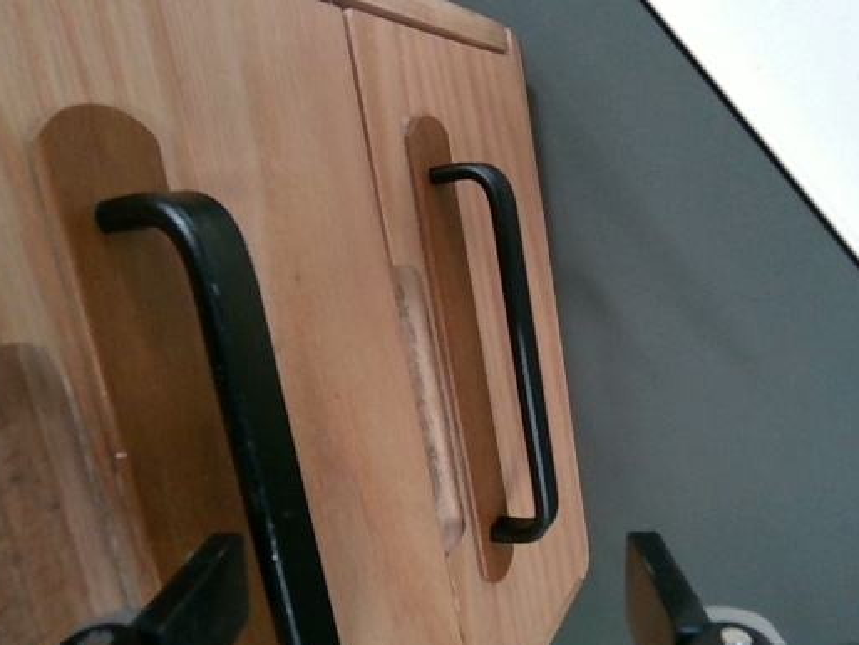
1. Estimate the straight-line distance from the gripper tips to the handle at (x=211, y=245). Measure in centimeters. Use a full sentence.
The separation between the fingertips and the handle at (x=211, y=245) measures 8.5 centimeters.
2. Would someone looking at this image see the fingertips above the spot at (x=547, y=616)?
Yes.
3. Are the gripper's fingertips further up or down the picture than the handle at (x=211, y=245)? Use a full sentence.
In the picture, the gripper's fingertips appear further down.
